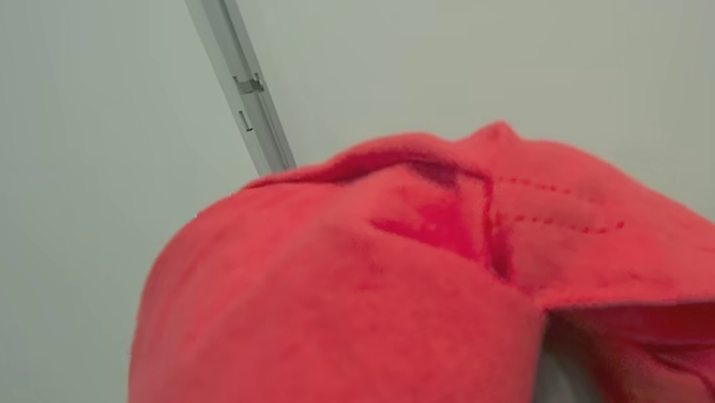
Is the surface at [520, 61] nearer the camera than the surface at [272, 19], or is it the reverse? The surface at [520, 61].
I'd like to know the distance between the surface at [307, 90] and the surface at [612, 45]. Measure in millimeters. ~524 mm
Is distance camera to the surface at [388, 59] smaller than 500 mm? no
